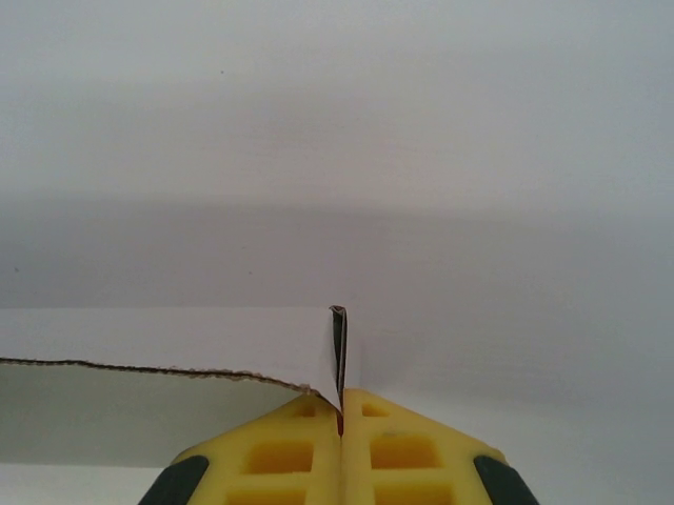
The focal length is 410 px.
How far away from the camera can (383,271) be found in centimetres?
20.9

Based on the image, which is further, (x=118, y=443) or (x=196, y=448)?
(x=118, y=443)

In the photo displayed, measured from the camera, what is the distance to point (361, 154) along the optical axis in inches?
8.98

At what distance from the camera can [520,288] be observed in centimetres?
19.8

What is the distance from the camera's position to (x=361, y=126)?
0.232 meters

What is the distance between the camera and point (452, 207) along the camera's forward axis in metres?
0.213

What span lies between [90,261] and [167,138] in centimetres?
8.5

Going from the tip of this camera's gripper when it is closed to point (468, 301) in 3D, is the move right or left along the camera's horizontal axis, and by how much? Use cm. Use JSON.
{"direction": "right", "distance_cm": 6.2}

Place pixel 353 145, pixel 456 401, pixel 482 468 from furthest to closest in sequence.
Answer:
pixel 353 145 → pixel 456 401 → pixel 482 468

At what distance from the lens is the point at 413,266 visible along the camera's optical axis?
0.683 feet

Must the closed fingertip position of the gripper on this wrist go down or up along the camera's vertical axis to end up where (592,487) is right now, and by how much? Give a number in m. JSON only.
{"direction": "down", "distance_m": 0.065}

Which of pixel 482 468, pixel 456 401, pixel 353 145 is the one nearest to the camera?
pixel 482 468

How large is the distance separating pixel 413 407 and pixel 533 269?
88mm

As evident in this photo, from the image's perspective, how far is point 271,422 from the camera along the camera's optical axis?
7.5 cm

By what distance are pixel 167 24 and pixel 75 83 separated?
7.2cm

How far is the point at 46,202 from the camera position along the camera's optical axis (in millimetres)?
246

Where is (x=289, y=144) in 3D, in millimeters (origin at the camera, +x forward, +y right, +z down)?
(235, -29, -61)

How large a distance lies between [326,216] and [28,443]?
0.185 m

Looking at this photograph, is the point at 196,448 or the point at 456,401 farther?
the point at 456,401

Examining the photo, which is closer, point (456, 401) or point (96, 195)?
point (456, 401)

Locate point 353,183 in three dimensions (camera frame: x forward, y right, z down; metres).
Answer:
(0.224, 0.008, -0.037)

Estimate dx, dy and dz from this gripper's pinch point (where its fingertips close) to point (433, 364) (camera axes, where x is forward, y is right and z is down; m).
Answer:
(0.101, 0.044, 0.018)

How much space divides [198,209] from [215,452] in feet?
0.608

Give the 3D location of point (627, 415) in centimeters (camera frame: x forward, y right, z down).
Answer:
(17.9, 12.7, 7.2)

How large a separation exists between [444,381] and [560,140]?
139mm

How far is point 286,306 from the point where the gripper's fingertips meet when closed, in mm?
121

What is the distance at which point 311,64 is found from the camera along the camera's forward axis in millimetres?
248
